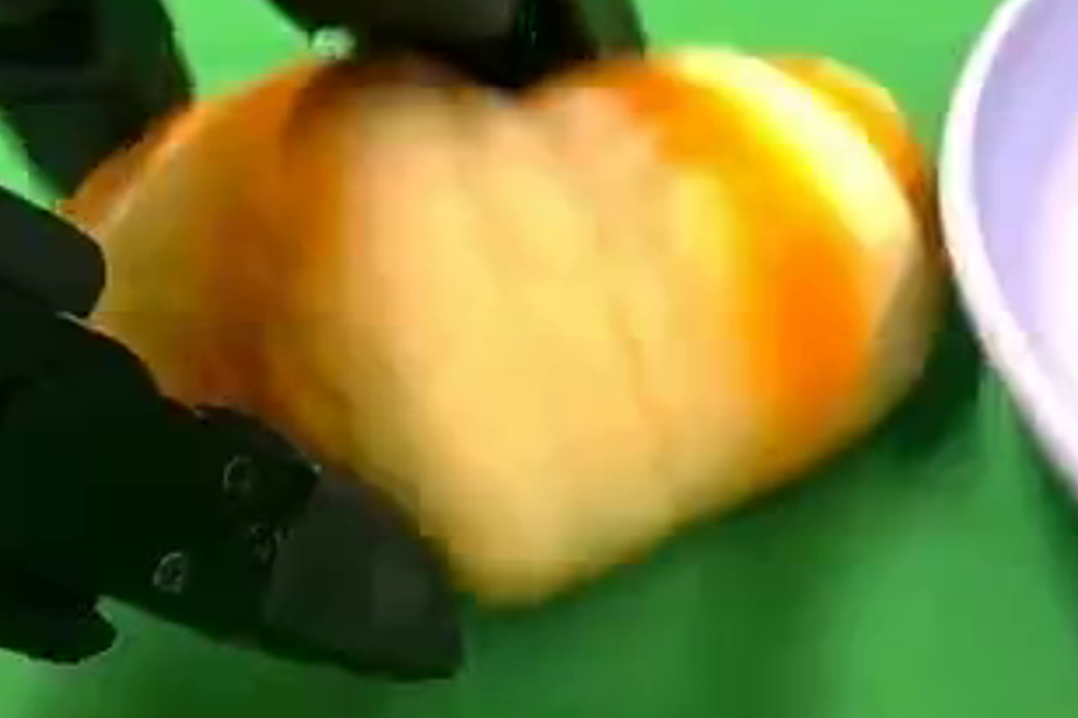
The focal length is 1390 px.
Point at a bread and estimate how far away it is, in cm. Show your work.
Location: (540, 309)
Edges: (498, 92), (516, 603)
Size in pixels = √((516 - 498)² + (603 - 92)²) = 511 px
Real size ≈ 5.1 cm
Distance from the camera = focal length · real size / size in pixels = 1390 · 5.1 / 511 = 13.9 cm
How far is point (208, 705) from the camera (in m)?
0.150
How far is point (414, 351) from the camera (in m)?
0.129
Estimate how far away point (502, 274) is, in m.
0.133
